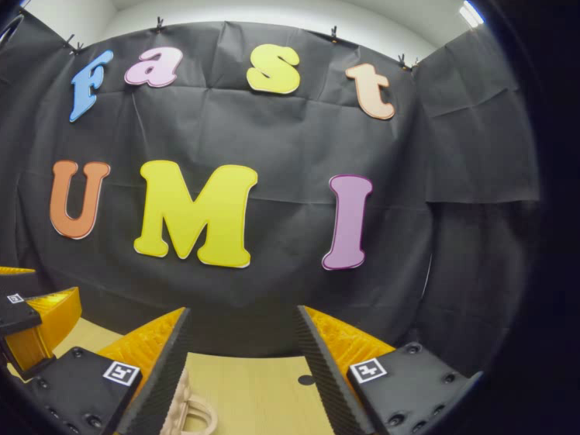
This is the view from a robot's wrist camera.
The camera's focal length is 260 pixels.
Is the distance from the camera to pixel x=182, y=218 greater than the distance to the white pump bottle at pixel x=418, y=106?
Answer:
No white pump bottle visible
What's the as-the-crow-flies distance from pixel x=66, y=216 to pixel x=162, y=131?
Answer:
517 millimeters
